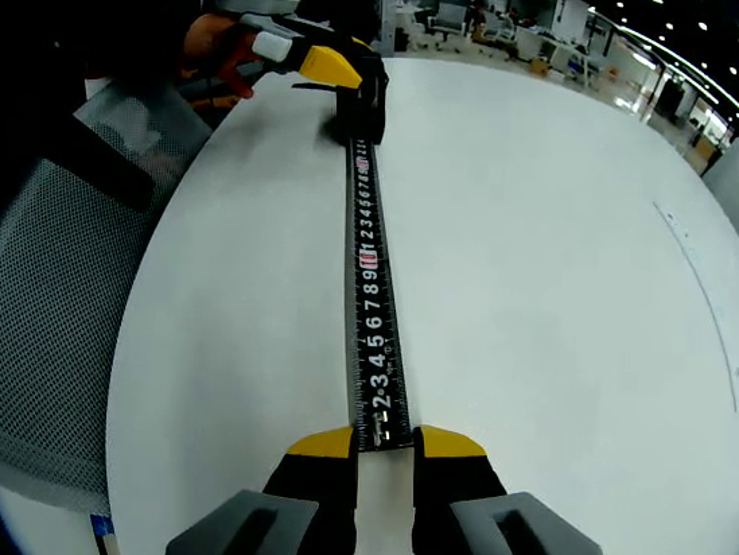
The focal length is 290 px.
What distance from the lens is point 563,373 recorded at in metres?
0.13

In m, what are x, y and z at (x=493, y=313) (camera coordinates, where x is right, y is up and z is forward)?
(0.073, -0.021, 0.155)

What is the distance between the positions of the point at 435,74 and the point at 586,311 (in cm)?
44.2

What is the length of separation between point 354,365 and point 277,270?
0.08m

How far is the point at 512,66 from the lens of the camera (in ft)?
8.68

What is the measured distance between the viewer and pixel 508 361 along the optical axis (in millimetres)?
139

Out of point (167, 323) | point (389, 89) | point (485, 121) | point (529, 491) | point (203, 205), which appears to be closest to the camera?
point (529, 491)

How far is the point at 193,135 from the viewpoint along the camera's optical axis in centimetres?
28.7

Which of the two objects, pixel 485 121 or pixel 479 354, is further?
pixel 485 121

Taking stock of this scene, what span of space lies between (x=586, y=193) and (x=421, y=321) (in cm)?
23.2

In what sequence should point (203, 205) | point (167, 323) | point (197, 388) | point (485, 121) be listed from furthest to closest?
point (485, 121)
point (203, 205)
point (167, 323)
point (197, 388)

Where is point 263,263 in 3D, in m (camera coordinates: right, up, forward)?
(-0.070, 0.010, 0.179)

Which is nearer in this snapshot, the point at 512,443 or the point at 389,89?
the point at 512,443

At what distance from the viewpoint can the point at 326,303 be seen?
6.37 inches

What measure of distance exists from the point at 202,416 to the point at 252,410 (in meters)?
0.03

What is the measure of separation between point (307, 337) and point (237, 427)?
0.06 m

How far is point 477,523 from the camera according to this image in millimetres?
41

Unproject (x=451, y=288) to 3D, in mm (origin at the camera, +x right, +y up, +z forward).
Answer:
(49, -7, 165)

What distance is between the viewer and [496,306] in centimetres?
15.8

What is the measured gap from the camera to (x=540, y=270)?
0.561 feet

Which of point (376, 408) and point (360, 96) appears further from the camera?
point (360, 96)

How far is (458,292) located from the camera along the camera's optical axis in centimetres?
16.3

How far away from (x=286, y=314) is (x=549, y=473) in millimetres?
175
